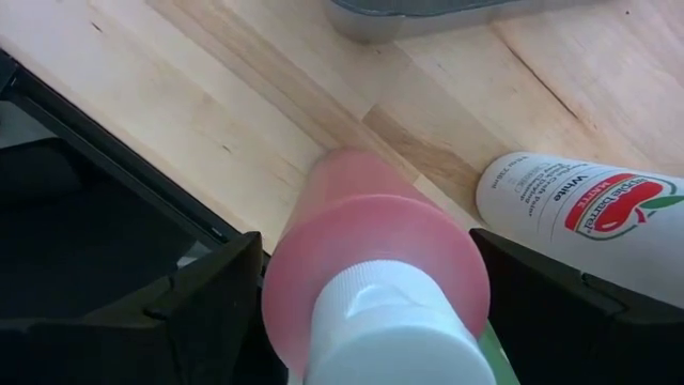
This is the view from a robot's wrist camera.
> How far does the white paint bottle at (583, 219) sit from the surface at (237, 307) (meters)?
0.116
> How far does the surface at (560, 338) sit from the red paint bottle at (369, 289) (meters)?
0.043
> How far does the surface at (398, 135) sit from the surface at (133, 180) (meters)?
0.156
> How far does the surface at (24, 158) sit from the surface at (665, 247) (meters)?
0.293
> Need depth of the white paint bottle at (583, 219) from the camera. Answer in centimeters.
11.9
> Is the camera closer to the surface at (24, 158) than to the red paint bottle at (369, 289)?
no
